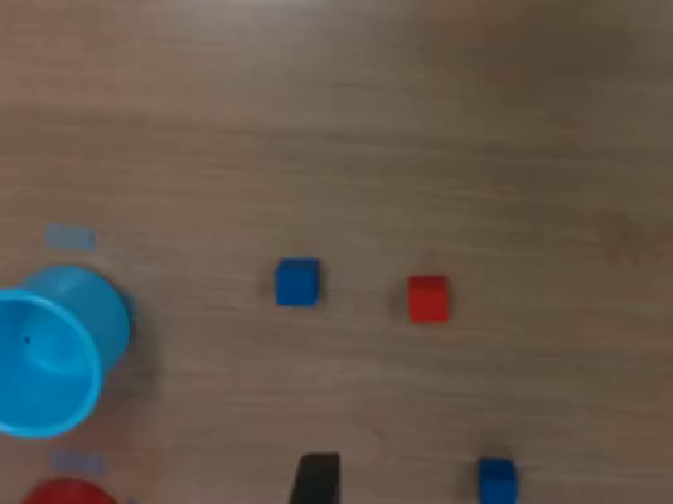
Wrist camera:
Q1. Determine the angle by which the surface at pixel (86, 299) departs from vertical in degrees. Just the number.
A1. 6

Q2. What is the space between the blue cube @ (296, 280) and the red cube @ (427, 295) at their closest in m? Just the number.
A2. 0.061

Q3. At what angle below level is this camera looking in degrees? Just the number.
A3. 71

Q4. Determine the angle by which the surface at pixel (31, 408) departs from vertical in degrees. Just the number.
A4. 0

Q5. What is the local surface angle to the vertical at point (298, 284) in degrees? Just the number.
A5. 81

